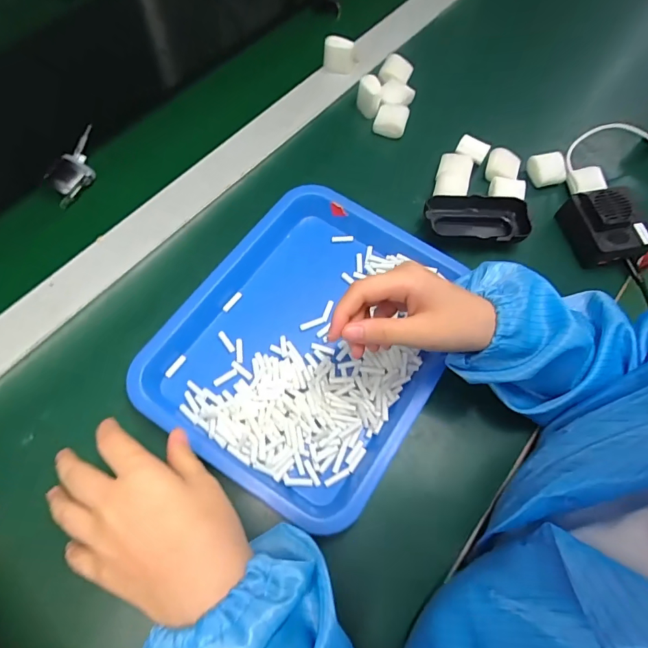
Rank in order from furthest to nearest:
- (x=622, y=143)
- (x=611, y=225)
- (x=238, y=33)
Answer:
(x=238, y=33) → (x=622, y=143) → (x=611, y=225)

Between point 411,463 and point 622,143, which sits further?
point 622,143

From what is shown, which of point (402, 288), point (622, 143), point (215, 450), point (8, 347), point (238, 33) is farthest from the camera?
point (238, 33)

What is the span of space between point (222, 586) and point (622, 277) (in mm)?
503

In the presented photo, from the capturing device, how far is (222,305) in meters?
0.42

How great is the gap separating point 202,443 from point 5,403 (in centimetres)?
17.4

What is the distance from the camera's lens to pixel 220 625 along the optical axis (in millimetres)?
188

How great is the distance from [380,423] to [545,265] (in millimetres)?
300

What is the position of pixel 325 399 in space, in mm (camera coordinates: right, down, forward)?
(1, 67, 380)

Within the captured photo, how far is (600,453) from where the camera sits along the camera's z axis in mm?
261

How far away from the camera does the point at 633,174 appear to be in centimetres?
57.5

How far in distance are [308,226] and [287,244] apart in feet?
0.10

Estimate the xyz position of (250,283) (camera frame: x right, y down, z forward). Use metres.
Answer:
(-0.074, -0.040, 0.437)

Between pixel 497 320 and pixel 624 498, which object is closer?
pixel 624 498

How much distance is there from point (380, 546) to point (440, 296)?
0.22 m

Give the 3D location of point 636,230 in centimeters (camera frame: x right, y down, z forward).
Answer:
(33.3, -9.9, 47.0)

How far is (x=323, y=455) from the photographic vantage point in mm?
362

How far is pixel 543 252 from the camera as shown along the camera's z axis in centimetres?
52.2

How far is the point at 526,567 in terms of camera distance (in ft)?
0.76

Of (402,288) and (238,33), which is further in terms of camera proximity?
(238,33)

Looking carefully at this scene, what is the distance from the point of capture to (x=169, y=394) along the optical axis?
37.9 centimetres

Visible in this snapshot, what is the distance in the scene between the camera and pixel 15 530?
12.86 inches

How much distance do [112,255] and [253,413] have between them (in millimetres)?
234
